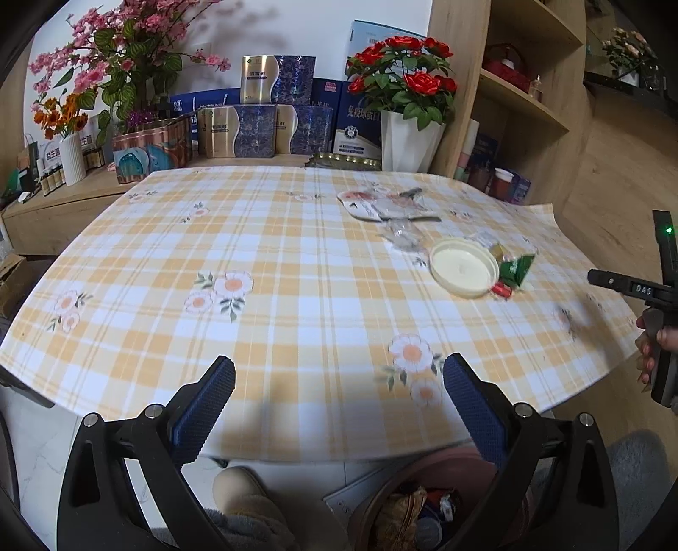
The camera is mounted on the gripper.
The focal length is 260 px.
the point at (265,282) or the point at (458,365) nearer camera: the point at (458,365)
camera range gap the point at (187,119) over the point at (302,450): 0.416 metres
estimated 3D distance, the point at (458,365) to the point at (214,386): 0.097 metres
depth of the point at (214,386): 0.086 metres
